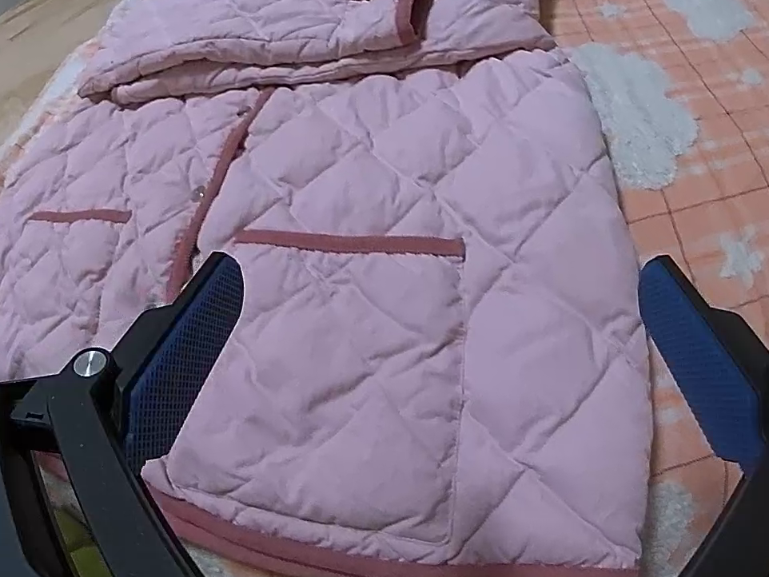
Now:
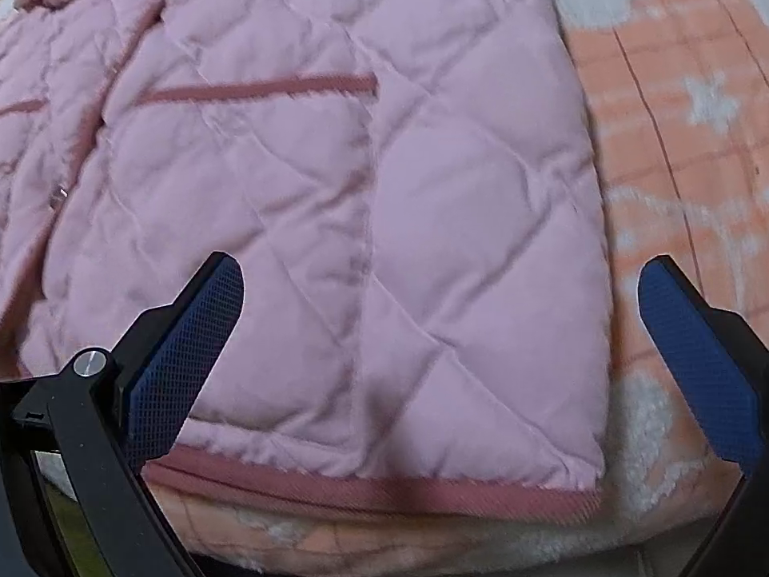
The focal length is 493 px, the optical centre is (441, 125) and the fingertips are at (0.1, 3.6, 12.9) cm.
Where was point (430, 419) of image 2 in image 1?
[514, 521]
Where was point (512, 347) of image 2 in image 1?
[579, 470]
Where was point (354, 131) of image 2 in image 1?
[449, 293]
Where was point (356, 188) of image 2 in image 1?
[452, 341]
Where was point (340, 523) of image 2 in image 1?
out of view
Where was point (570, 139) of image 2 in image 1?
[627, 306]
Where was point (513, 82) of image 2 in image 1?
[581, 254]
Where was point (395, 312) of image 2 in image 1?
[488, 444]
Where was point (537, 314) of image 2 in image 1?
[599, 446]
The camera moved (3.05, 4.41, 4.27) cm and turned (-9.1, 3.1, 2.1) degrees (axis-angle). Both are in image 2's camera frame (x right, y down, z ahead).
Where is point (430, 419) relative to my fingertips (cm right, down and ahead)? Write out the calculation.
In image 1: (514, 521)
Lens distortion: too large to triangulate
Depth ≈ 13.9 cm
Right of the camera ≈ -0.4 cm
Down from the camera ≈ 9.5 cm
Offset = (right, down, depth) − fingertips = (-0.4, 9.5, 13.9) − (0.1, 3.6, 12.9) = (-0.5, 5.9, 1.0) cm
Between the fingers? no
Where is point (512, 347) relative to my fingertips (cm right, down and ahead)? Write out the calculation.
In image 1: (579, 470)
Lens distortion: too large to triangulate
Depth ≈ 14.6 cm
Right of the camera ≈ 2.3 cm
Down from the camera ≈ 7.1 cm
Offset = (right, down, depth) − fingertips = (2.3, 7.1, 14.6) − (0.1, 3.6, 12.9) = (2.2, 3.5, 1.7) cm
Between the fingers? no
